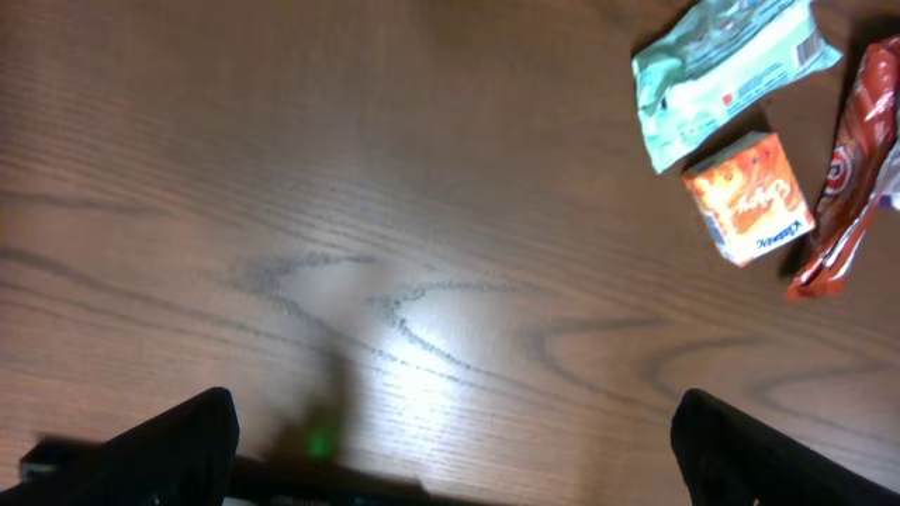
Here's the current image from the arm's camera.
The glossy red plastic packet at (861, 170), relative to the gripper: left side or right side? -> right
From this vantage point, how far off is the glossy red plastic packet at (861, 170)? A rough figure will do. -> 29 cm
